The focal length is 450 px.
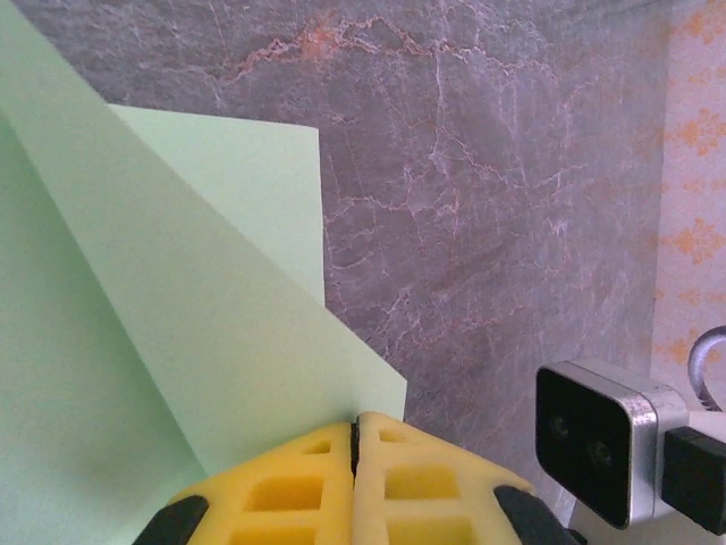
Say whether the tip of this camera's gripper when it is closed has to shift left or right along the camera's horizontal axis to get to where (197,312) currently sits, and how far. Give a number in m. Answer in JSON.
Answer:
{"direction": "left", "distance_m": 0.028}

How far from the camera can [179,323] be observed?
7.4 cm

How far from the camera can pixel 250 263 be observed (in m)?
0.079

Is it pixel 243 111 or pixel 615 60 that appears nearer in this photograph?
pixel 243 111

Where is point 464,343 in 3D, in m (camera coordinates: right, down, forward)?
(0.046, 0.030, 0.193)

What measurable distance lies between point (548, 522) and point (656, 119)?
57.5 cm

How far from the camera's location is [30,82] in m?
0.066

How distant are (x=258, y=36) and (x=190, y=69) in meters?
0.022

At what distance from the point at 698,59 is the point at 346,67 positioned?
0.652 metres

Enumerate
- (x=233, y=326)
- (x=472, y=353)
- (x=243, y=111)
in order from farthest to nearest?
(x=472, y=353)
(x=243, y=111)
(x=233, y=326)

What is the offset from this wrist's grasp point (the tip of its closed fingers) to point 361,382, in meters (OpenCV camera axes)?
(0.000, -0.012, 0.002)

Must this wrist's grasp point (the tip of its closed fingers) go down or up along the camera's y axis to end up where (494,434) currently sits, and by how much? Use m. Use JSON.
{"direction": "down", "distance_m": 0.044}

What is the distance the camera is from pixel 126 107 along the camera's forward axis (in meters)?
0.087

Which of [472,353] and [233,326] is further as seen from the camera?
[472,353]

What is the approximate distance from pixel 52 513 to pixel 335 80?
120mm

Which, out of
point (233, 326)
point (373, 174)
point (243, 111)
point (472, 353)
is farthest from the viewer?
point (472, 353)

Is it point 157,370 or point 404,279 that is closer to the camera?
point 157,370

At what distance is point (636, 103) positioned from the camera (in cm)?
41.9

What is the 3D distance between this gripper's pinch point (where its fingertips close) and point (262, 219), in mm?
56

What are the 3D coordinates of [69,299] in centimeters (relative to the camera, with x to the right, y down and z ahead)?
(-4.7, 0.4, 7.2)

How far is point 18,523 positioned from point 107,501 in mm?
13

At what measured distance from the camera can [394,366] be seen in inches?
6.16

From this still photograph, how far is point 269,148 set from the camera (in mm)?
111

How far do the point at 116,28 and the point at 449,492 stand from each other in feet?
0.340

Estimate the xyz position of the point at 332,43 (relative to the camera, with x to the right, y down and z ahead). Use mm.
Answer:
(-7, -67, 129)

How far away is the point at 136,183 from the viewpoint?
70 mm

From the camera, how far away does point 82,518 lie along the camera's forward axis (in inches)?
3.02
